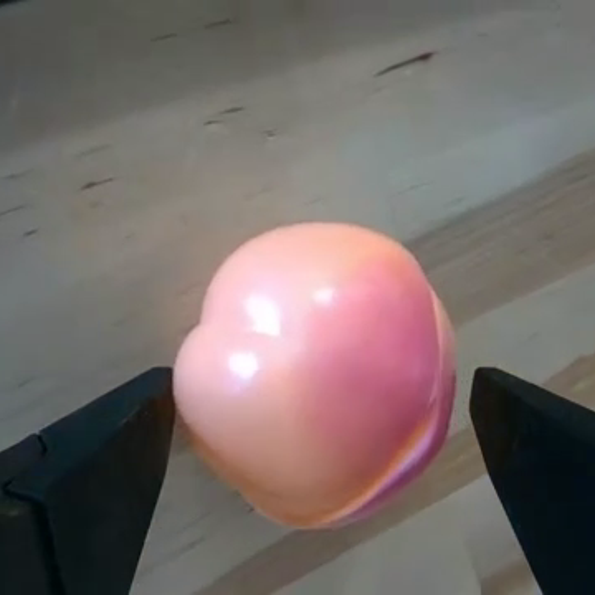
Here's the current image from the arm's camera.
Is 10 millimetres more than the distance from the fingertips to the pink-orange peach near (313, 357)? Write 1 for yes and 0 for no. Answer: 0
